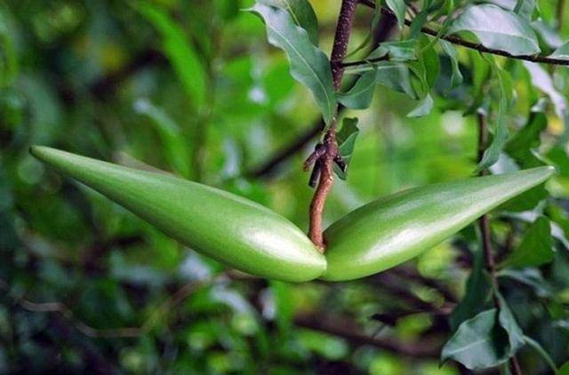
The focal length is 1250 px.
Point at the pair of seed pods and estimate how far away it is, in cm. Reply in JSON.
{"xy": [283, 238], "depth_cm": 42.7}
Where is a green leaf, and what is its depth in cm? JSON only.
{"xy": [500, 117], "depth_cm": 47.7}
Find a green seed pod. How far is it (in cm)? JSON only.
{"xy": [201, 218], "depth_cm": 42.4}
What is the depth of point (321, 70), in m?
0.455
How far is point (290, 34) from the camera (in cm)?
45.1
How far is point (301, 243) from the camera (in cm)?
43.0
